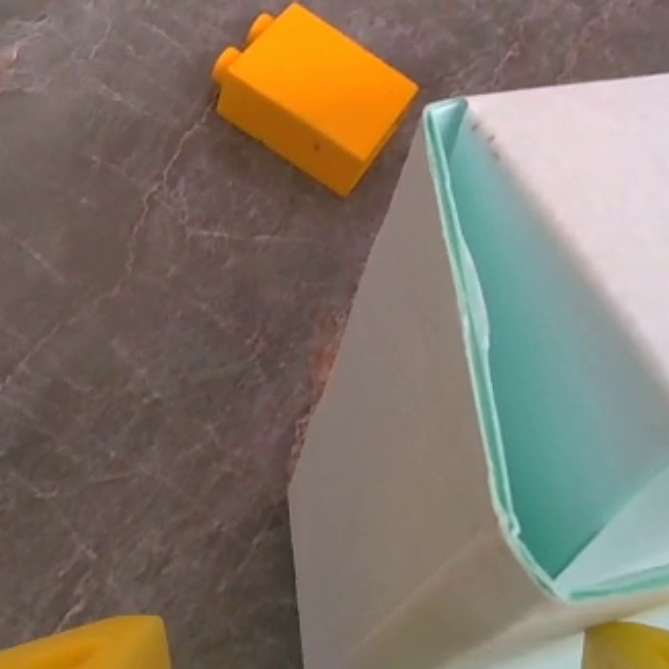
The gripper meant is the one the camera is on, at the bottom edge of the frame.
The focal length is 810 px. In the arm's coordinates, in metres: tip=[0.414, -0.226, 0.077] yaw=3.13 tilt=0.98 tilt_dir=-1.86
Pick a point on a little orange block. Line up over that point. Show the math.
Little orange block: pixel (304, 87)
Where the gripper would land: (375, 653)
Offset right in the picture ≈ 0.000 m
Offset up in the picture ≈ 0.131 m
Picture right, in the arm's axes = (cos(yaw), sin(yaw)) = (cos(3.13), sin(3.13)) = (-1.000, 0.012)
Picture up, in the arm's axes = (-sin(yaw), cos(yaw)) = (-0.012, -1.000)
Move = offset right * picture right + offset up * picture up = 0.000 * (-1.000, 0.012) + 0.131 * (-0.012, -1.000) = (-0.002, -0.131) m
Target = tip + move = (0.414, -0.226) + (-0.002, -0.131) = (0.412, -0.357) m
Length of the move = sqrt((-0.002)^2 + (-0.131)^2) = 0.131 m
Lined up already (within 0.02 m)? 0.131 >= 0.02, so no
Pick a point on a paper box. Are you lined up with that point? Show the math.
Paper box: pixel (665, 317)
Where the gripper would land: (375, 653)
Offset right in the picture ≈ 0.009 m
Offset up in the picture ≈ 0.021 m
Picture right, in the arm's axes = (cos(yaw), sin(yaw)) = (cos(3.13), sin(3.13)) = (-1.000, 0.012)
Picture up, in the arm's axes = (-sin(yaw), cos(yaw)) = (-0.012, -1.000)
Move = offset right * picture right + offset up * picture up = 0.009 * (-1.000, 0.012) + 0.021 * (-0.012, -1.000) = (-0.009, -0.021) m
Target = tip + move = (0.414, -0.226) + (-0.009, -0.021) = (0.405, -0.247) m
Length of the move = sqrt((-0.009)^2 + (-0.021)^2) = 0.023 m
Lined up (within 0.02 m)? 0.023 >= 0.02, so no
